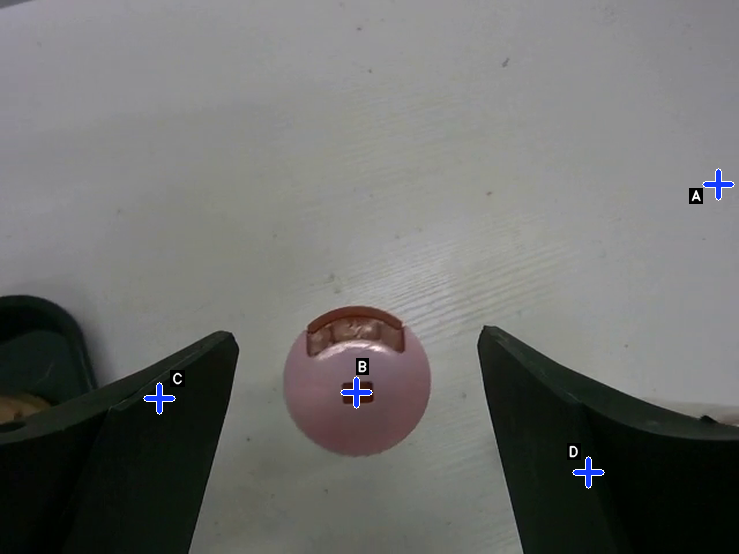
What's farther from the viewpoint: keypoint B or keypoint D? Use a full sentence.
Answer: Between keypoint B and keypoint D, the greater distance from the camera belongs to keypoint B.
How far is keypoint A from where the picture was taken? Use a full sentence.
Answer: Looking through the camera, keypoint A is about 27.1 cm away.
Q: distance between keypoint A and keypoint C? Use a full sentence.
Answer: Measured point to point, keypoint A and keypoint C are 32.1 cm apart.
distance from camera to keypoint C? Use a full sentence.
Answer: Relative to the camera, keypoint C sits at a depth of 9.7 cm.
